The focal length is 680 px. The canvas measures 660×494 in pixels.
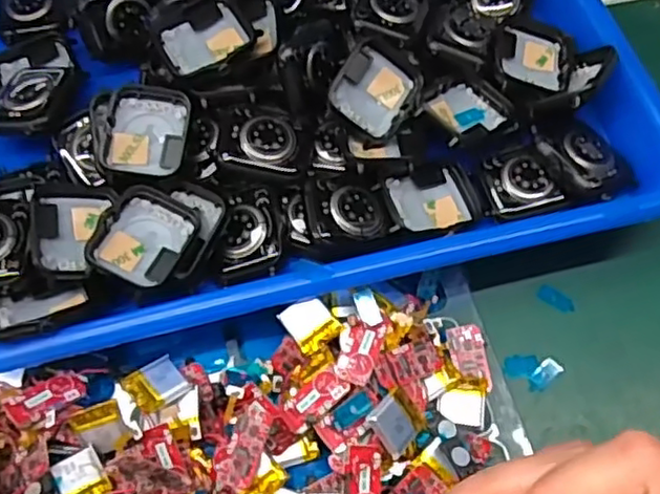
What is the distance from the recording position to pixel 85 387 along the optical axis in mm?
275

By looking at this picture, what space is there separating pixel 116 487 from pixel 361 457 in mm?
91

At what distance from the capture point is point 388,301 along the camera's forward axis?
0.908 feet

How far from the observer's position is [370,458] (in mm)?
255

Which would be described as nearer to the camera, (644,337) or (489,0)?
(644,337)

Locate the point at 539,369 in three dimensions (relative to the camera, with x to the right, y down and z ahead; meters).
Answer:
(0.091, 0.053, 0.296)

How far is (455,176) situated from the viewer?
0.312 meters

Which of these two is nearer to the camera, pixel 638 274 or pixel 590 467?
pixel 590 467

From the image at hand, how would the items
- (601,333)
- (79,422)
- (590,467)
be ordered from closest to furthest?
(590,467)
(79,422)
(601,333)

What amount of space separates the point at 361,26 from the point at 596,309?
170 millimetres

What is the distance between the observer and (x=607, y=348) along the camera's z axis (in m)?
0.300

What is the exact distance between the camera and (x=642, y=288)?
12.33 inches

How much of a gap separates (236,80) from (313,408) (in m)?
0.152

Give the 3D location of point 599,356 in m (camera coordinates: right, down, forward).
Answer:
(0.117, 0.047, 0.298)

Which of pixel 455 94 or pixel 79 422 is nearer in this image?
pixel 79 422

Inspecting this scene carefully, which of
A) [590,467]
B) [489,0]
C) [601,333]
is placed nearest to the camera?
[590,467]

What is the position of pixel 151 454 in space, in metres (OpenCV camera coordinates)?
(-0.067, 0.078, 0.256)

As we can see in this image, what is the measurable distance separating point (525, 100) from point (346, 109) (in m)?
0.085

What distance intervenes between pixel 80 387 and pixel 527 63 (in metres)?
0.252

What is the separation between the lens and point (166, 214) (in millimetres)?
286

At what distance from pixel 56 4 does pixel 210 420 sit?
0.779ft

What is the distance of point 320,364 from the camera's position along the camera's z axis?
0.271 metres

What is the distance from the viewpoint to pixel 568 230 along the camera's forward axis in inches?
11.25
